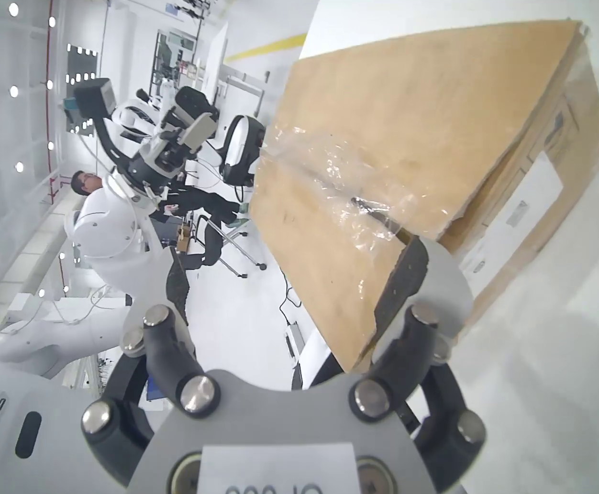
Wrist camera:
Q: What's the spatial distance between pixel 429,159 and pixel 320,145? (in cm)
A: 11.6 cm.
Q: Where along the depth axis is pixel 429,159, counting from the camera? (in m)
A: 0.127 m.
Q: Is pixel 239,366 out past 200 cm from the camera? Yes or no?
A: Yes.
